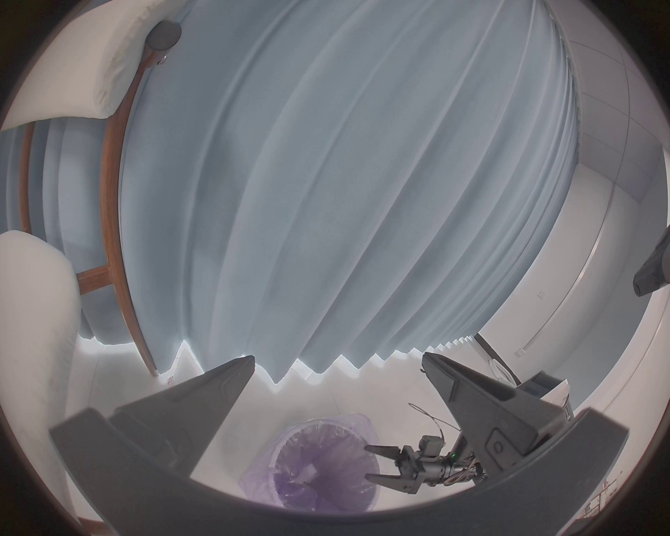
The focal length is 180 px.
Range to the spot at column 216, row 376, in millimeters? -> 62 mm
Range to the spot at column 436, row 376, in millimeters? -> 75 mm
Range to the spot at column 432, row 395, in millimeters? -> 798 mm
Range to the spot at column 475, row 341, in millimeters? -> 1773 mm
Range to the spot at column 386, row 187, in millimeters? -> 285 mm
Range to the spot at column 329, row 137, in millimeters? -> 280 mm
